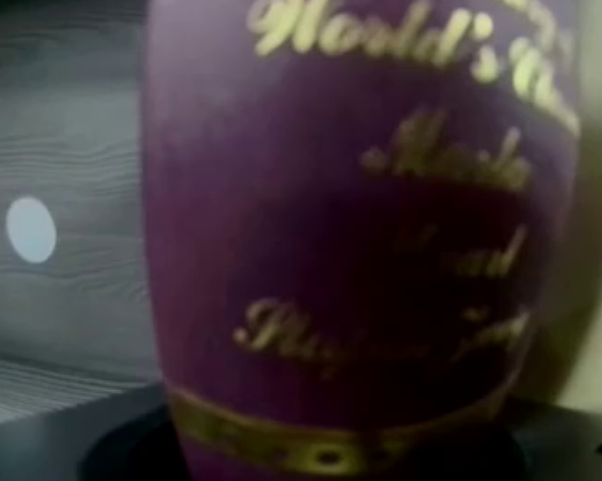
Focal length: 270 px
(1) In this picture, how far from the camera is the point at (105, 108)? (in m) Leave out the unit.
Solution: 0.140
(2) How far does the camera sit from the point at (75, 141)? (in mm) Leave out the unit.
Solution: 142
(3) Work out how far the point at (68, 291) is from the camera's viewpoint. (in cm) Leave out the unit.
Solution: 16.5
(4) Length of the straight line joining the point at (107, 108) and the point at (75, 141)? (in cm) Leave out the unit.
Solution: 3.0
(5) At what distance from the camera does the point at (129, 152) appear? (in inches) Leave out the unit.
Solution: 5.9
